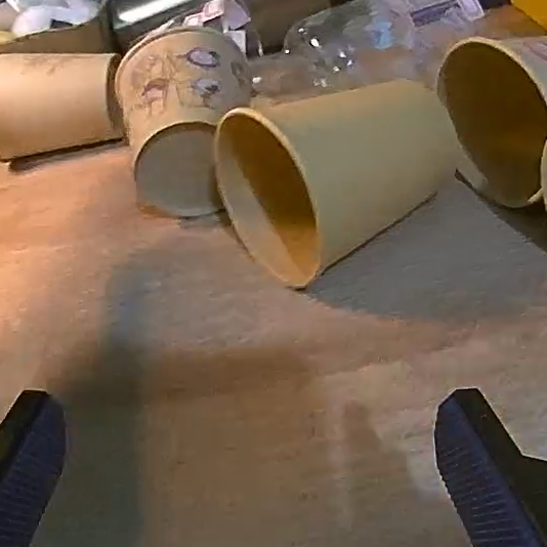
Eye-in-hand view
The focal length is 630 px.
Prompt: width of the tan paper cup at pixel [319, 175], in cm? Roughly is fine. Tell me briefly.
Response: About 6cm.

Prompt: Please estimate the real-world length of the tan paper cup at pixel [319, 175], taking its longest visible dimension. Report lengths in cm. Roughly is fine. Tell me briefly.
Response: 10cm end to end.

